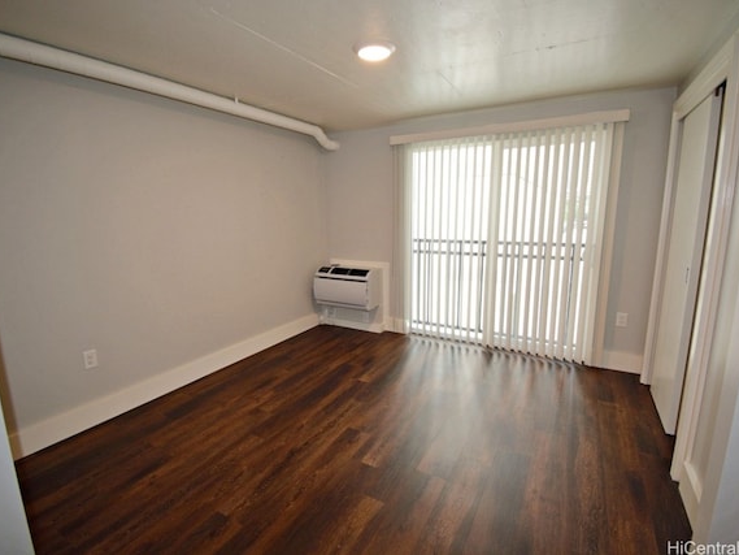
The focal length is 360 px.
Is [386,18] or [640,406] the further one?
[640,406]

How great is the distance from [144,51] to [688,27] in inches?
116

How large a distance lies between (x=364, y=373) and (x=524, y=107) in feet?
9.08

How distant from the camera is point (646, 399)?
270 cm

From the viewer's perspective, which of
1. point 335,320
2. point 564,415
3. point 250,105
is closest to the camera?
point 564,415

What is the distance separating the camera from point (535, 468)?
1.98 meters

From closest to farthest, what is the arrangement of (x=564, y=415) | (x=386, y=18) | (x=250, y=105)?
(x=386, y=18) < (x=564, y=415) < (x=250, y=105)

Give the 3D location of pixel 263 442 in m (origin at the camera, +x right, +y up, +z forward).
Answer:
(-0.66, -1.02, 2.18)

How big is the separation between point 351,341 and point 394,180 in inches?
72.0

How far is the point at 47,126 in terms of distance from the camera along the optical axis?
2.01 m

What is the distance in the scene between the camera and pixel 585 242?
315 centimetres

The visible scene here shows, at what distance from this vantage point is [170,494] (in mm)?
1770

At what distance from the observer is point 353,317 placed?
4.31 metres

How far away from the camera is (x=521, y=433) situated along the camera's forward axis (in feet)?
7.55

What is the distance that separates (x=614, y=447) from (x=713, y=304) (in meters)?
1.03

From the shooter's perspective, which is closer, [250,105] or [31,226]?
[31,226]

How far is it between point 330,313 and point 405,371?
1.55 meters

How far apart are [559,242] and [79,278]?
368cm

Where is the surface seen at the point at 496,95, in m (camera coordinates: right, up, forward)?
(1.04, 1.50, 2.96)

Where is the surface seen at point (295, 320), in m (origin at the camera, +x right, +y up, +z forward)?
(-0.86, -0.50, 4.09)

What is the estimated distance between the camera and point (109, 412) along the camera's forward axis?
2.39 m

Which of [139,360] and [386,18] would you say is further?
[139,360]

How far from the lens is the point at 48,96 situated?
200 centimetres
